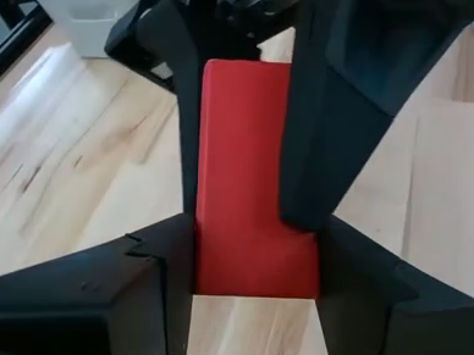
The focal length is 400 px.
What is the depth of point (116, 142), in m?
0.354
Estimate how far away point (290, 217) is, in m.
0.090
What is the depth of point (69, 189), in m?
0.331
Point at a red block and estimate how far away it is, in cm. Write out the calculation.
Position in the image: (258, 256)
Edges: (257, 62), (257, 295)
Size in pixels = 295 - 62 = 233 px
Real size ~ 5.8 cm
Depth = focal length * real size / size in pixels = 400 * 5.8 / 233 = 10.0 cm
